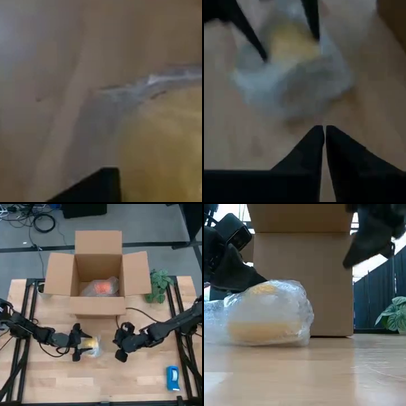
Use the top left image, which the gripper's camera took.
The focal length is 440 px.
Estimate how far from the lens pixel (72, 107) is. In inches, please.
9.3 inches.
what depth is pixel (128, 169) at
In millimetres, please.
108 millimetres.
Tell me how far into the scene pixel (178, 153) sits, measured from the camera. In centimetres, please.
10.6 centimetres.
